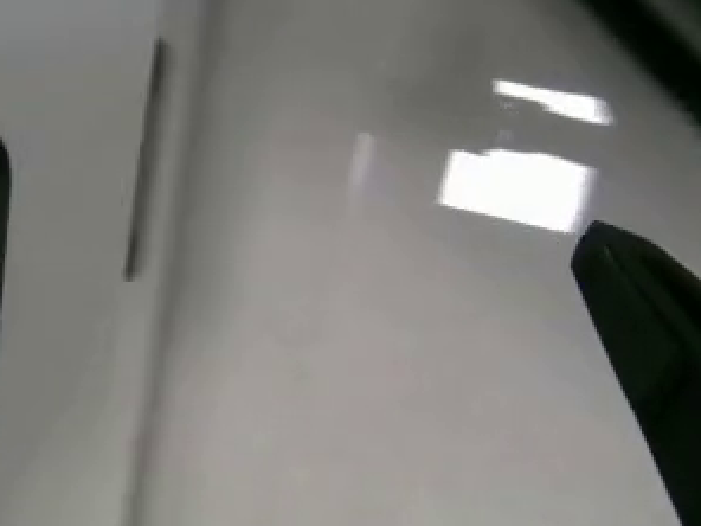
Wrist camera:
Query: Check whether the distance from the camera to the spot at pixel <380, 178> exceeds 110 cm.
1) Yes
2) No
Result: 2
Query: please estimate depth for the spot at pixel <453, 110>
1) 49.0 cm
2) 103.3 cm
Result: 1
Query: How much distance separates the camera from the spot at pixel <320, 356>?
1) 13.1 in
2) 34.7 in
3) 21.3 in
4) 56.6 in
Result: 3
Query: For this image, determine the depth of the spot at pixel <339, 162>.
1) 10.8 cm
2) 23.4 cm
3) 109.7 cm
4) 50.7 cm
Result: 4
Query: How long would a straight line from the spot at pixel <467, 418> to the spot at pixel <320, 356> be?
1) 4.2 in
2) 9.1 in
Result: 1
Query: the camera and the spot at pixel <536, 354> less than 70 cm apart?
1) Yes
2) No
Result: 1
